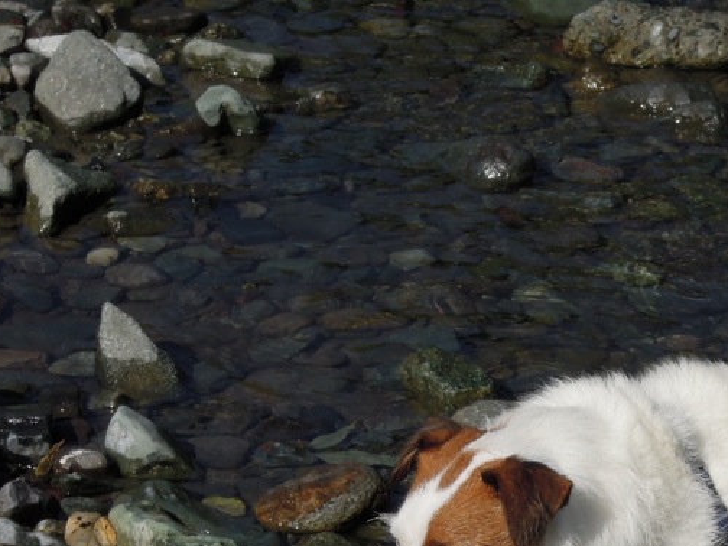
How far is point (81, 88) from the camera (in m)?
4.399
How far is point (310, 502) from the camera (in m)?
3.569
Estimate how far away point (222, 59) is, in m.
4.359
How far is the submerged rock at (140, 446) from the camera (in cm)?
367.1
